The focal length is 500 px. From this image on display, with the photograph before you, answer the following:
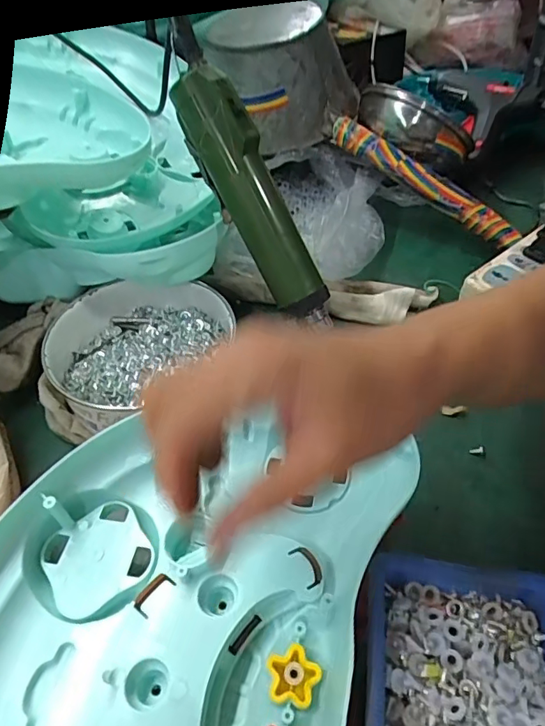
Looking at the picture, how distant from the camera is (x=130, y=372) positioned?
364 millimetres

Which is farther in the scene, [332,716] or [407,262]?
[407,262]

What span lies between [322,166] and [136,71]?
0.196 metres

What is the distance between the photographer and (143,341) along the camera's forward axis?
382mm

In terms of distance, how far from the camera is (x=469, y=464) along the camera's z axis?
1.158 ft

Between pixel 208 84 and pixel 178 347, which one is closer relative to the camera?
pixel 208 84

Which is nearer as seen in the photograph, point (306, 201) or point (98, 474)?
point (98, 474)

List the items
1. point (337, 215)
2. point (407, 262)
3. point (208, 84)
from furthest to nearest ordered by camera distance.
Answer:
point (407, 262), point (337, 215), point (208, 84)

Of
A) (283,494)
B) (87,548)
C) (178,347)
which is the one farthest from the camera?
(178,347)

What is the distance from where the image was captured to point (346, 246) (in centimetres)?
45.3

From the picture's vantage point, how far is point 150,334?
0.385 metres

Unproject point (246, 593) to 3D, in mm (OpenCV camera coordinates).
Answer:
(-14, 123, 266)

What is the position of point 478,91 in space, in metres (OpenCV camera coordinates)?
(0.204, -0.268, 0.493)

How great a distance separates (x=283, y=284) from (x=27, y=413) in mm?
223

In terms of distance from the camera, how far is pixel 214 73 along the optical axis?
12.87 inches

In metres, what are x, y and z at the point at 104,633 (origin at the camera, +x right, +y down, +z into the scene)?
(-0.086, 0.138, 0.255)

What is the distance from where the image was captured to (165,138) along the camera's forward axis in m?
0.492

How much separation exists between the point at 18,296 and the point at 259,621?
323 millimetres

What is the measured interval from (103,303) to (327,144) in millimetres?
263

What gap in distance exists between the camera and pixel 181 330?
386mm

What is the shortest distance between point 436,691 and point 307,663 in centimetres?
6.2

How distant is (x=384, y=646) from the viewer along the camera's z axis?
23.8 centimetres

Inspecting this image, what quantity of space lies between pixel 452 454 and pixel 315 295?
0.498ft
